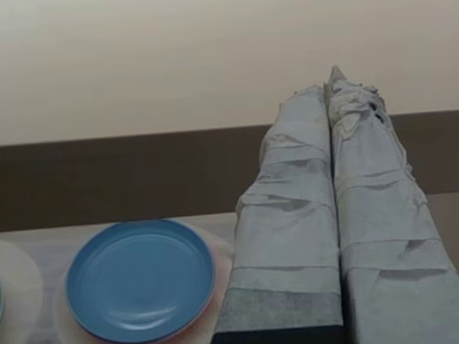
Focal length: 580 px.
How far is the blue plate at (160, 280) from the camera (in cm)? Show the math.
True size ≈ 18.8 cm
Opposite edges: (67, 287), (214, 277)
Apparent size = √((214 - 67)² + (287 - 277)²) = 147 px
Distance from the camera = focal length · true size / apparent size = 580 · 18.8 / 147 = 74.2 cm
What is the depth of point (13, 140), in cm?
38.1
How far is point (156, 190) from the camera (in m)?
0.420
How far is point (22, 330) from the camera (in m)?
0.716
